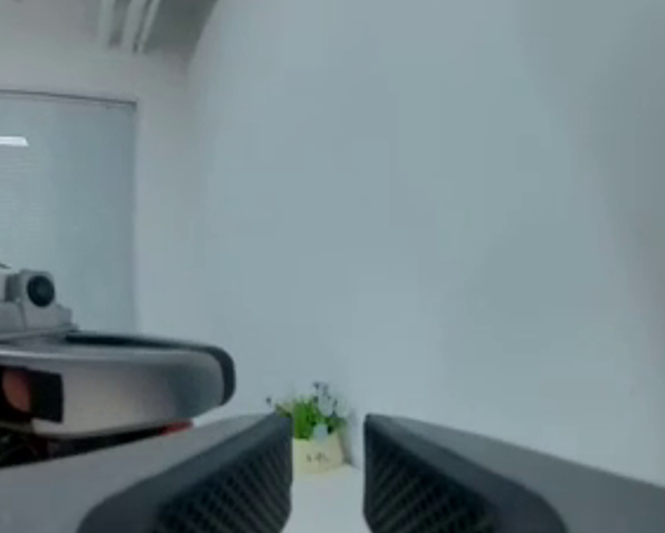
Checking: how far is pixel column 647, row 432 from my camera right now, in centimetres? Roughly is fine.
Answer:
29 cm
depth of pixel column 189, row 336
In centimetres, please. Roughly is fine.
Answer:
180 cm
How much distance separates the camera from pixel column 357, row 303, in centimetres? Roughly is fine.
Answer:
68 cm
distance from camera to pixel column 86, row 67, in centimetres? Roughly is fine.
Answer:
158 cm
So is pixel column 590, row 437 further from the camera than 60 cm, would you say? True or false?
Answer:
False
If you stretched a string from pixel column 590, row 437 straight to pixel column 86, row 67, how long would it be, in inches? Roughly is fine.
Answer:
96 in
